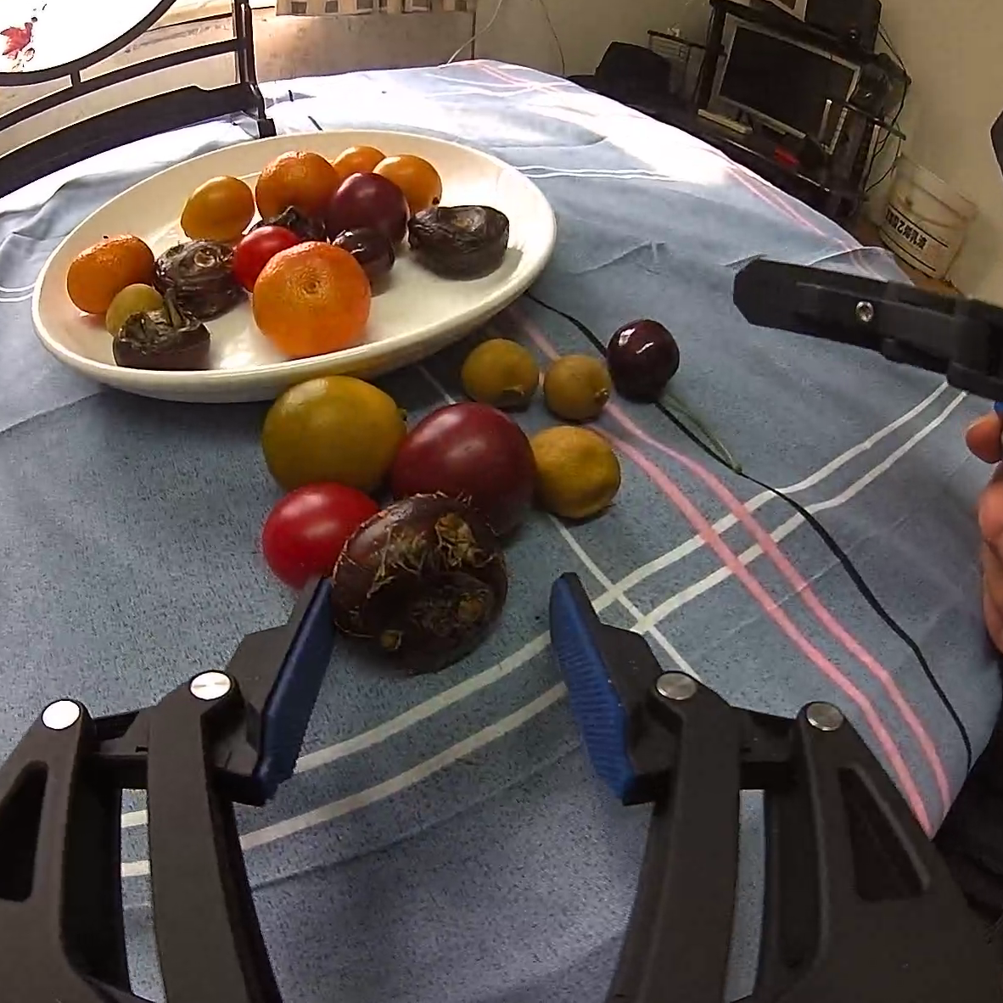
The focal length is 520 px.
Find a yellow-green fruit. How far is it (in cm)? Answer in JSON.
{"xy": [577, 464], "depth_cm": 14.1}
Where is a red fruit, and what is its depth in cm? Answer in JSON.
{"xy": [469, 453], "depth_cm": 13.0}
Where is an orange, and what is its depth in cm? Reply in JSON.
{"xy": [313, 296], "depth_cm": 17.0}
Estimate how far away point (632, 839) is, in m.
0.09
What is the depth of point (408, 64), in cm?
100.1
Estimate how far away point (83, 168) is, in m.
0.38
